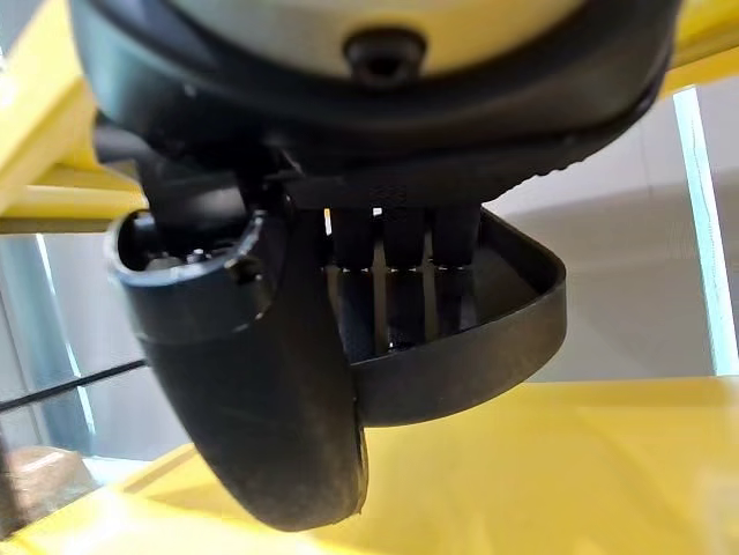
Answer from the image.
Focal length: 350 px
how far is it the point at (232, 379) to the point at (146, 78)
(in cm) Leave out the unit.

4.6

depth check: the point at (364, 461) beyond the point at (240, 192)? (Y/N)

Y

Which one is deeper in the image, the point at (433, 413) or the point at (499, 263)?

point at (499, 263)

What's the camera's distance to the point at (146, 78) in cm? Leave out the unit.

4.6

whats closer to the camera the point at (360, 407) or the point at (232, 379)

point at (232, 379)

